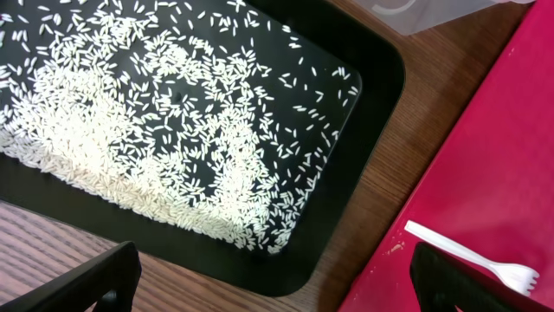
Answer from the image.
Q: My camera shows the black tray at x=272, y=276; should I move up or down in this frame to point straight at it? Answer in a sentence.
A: Go down.
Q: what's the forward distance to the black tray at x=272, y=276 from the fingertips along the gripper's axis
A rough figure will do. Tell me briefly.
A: Still 76 mm.
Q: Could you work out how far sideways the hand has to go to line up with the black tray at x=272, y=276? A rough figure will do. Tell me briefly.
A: Just about 3 mm left.
